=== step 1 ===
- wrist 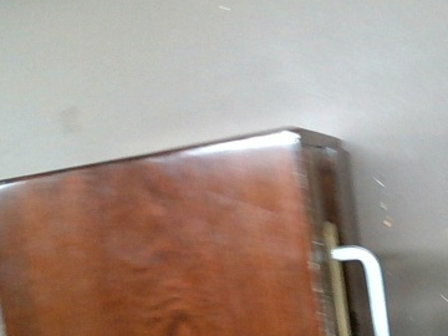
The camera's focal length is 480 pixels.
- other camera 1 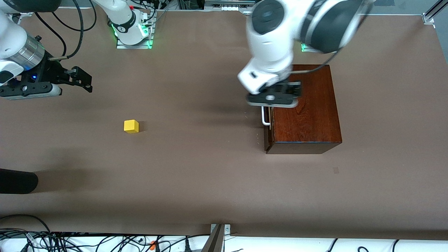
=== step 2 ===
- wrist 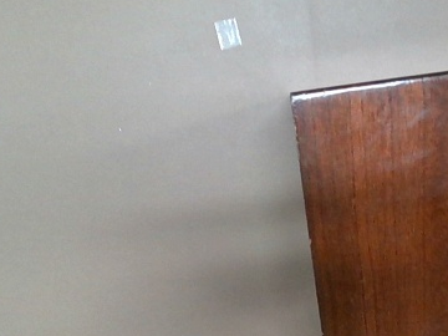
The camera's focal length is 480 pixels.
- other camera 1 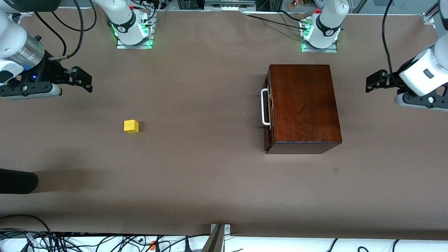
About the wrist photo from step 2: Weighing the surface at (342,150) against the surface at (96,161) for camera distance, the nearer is the surface at (342,150).
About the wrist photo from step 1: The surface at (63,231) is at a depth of 14.5 inches.
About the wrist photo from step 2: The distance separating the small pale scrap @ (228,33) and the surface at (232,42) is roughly 0.4 inches.
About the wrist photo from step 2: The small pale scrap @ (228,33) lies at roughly 22.0 inches from the camera.
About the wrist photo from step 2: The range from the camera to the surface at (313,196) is 14.1 inches.
